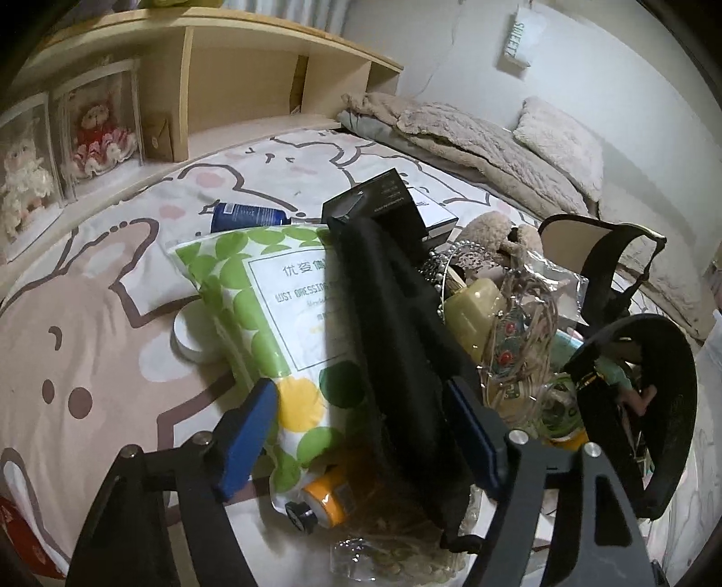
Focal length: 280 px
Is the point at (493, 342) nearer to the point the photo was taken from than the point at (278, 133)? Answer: Yes
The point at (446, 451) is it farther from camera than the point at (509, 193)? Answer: No
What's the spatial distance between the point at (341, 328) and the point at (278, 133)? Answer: Approximately 577 mm
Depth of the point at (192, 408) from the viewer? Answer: Approximately 149 mm
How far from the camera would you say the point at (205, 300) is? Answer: Approximately 157 mm
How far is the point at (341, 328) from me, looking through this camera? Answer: Approximately 153 mm
